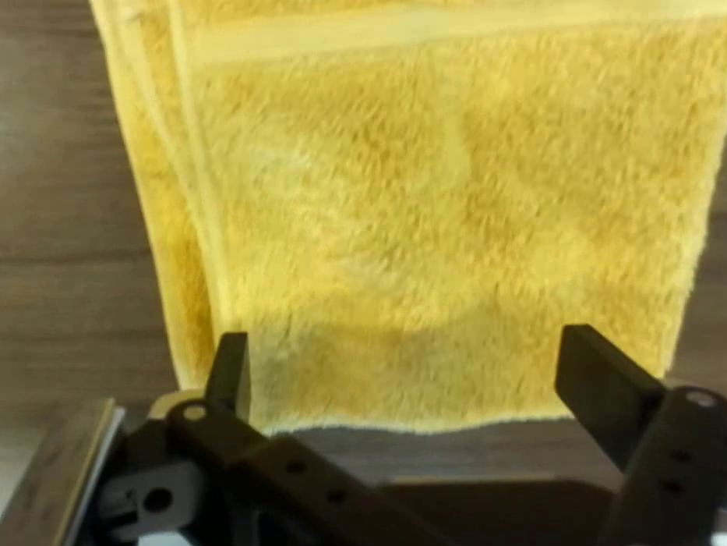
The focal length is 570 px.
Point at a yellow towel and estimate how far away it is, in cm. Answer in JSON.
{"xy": [426, 166], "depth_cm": 17.2}
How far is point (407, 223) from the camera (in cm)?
17.8
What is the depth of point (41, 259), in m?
0.206
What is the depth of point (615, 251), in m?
0.184
